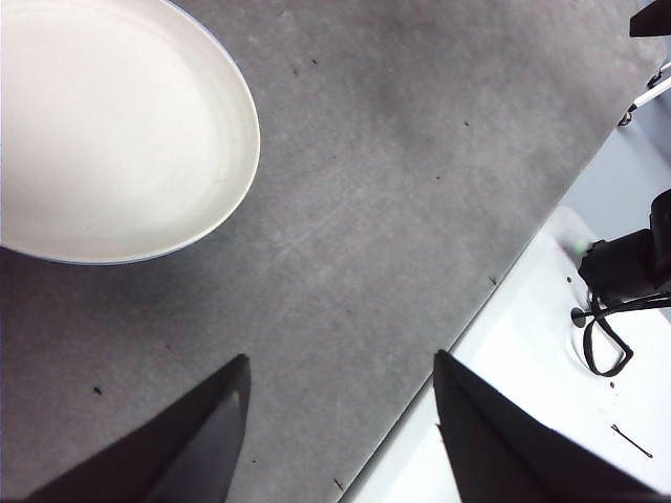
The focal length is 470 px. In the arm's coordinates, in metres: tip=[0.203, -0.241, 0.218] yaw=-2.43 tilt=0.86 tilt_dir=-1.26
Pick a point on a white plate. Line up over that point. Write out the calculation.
White plate: at (106, 125)
Where the gripper would land: (212, 423)
Error right in the image ≈ -0.088 m
Error up in the image ≈ 0.175 m
Image right, in the arm's axes = (cos(yaw), sin(yaw)) = (cos(-2.43), sin(-2.43)) = (-0.757, -0.653)
Image up, in the arm's axes = (-sin(yaw), cos(yaw)) = (0.653, -0.757)
Move = error right × image right + error up × image up = -0.088 × (-0.757, -0.653) + 0.175 × (0.653, -0.757) = (0.181, -0.075) m
Target = tip + move = (0.203, -0.241) + (0.181, -0.075) = (0.384, -0.316) m
Distance to move = √(0.181² + (-0.075)²) = 0.196 m
Lined up before moving (within 0.02 m)? 0.196 ≥ 0.02, so no
